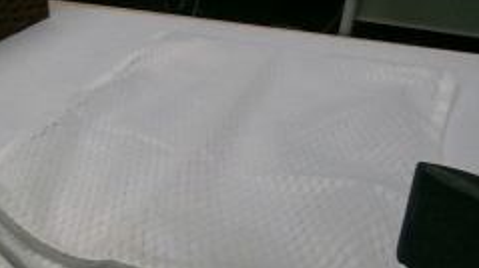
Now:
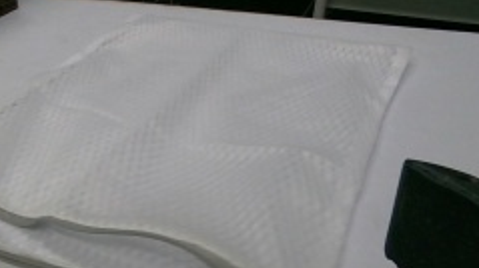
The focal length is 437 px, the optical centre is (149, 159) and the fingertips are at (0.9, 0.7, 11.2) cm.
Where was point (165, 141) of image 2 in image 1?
[219, 170]
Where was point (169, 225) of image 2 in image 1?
out of view
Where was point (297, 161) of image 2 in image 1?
[370, 196]
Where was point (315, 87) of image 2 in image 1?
[363, 113]
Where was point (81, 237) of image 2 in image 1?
out of view
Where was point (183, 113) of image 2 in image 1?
[230, 139]
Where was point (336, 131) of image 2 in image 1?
[401, 161]
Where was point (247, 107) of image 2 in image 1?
[295, 133]
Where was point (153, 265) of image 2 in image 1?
out of view
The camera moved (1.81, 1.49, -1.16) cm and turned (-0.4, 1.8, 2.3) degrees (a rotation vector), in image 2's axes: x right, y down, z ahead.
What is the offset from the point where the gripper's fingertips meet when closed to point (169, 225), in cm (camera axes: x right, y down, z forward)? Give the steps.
Match in image 1: out of view, so can't triangulate
Estimated depth ≈ 23.2 cm
Right of the camera = (x − centre x) × depth ÷ focal length = (169 − 149) × 23.2 ÷ 437 = 1.1 cm
Down from the camera = (y − centre y) × depth ÷ focal length = (225 − 159) × 23.2 ÷ 437 = 3.5 cm
Offset = (right, down, depth) − fingertips = (1.1, 3.5, 23.2) − (0.9, 0.7, 11.2) = (0.2, 2.8, 12.0) cm
Is that point where the fingertips would close? no
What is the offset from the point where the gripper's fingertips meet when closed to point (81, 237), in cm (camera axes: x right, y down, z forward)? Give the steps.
Match in image 1: out of view, so can't triangulate
Estimated depth ≈ 22.9 cm
Right of the camera = (x − centre x) × depth ÷ focal length = (81 − 149) × 22.9 ÷ 437 = -3.6 cm
Down from the camera = (y − centre y) × depth ÷ focal length = (237 − 159) × 22.9 ÷ 437 = 4.1 cm
Offset = (right, down, depth) − fingertips = (-3.6, 4.1, 22.9) − (0.9, 0.7, 11.2) = (-4.5, 3.4, 11.7) cm
Is that point where the fingertips would close? no
